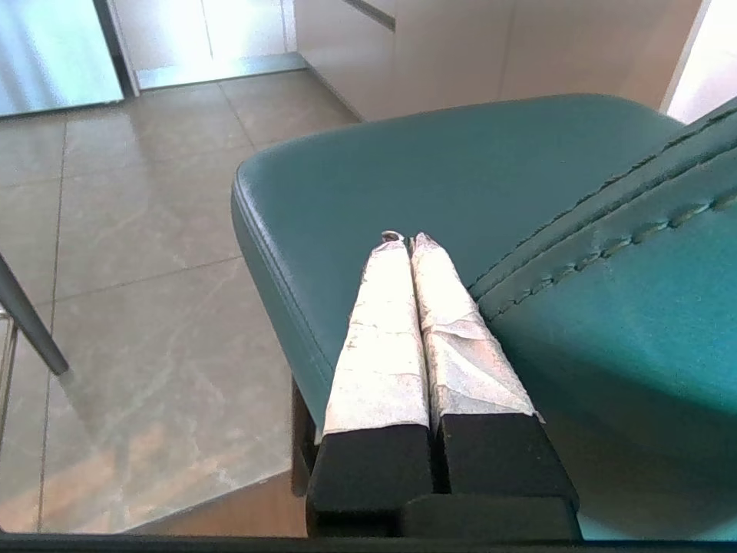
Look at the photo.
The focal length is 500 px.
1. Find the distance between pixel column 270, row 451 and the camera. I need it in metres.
The depth is 0.864 metres.
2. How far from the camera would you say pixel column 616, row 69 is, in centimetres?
Its depth is about 70.2 centimetres.
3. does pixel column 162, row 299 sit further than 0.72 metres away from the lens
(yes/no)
yes
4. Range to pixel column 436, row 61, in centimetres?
Approximately 113.9 centimetres.
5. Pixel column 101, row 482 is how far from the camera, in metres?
Looks like 0.817 metres.
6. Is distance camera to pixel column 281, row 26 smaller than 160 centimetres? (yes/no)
no
